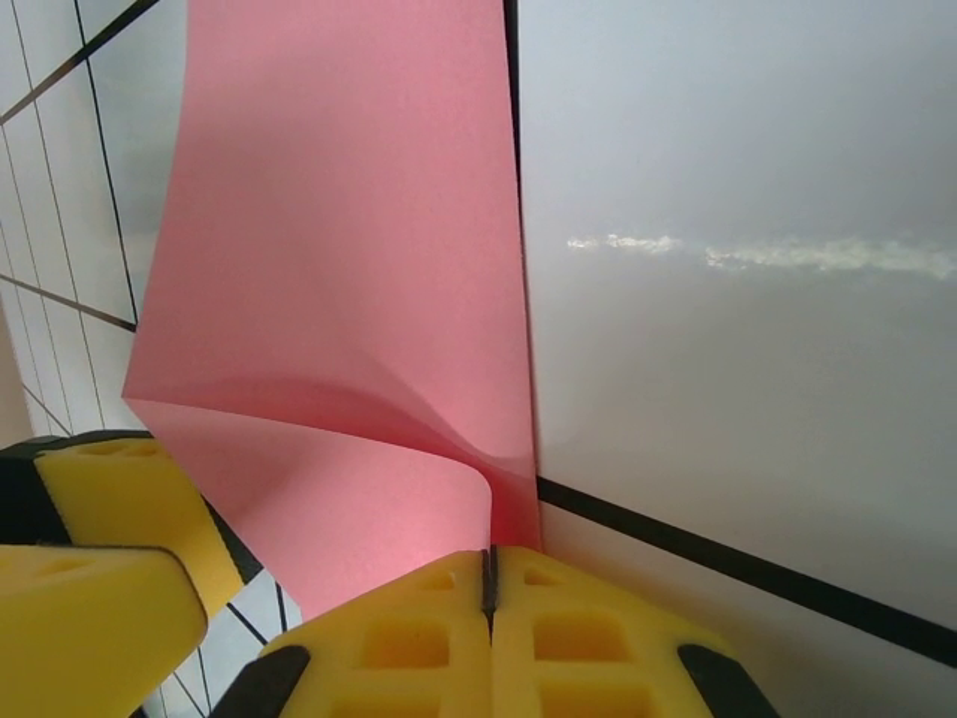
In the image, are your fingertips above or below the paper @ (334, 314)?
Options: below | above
below
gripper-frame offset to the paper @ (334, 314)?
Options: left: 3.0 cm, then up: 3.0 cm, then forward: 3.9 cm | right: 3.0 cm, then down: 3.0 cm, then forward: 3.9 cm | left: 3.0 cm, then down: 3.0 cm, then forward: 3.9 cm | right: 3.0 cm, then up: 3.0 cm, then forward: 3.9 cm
left: 3.0 cm, then up: 3.0 cm, then forward: 3.9 cm
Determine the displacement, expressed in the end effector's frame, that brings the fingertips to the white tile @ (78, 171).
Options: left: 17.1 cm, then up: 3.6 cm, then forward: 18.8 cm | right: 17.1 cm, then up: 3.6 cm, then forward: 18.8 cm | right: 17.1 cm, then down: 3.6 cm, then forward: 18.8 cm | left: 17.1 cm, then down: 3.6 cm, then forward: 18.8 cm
left: 17.1 cm, then up: 3.6 cm, then forward: 18.8 cm
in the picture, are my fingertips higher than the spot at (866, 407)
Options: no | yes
no
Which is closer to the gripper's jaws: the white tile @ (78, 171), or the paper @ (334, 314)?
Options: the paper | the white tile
the paper
